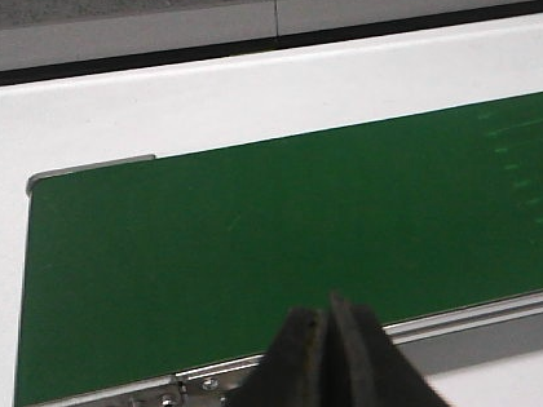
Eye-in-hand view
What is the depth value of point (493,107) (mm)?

420 millimeters.

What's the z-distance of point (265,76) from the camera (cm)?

56.9 centimeters.

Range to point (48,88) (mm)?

578 millimeters.

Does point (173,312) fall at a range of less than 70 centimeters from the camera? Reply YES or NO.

YES.

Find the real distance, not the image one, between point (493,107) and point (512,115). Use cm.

1.4 centimeters.

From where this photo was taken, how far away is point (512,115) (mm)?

415 millimeters.

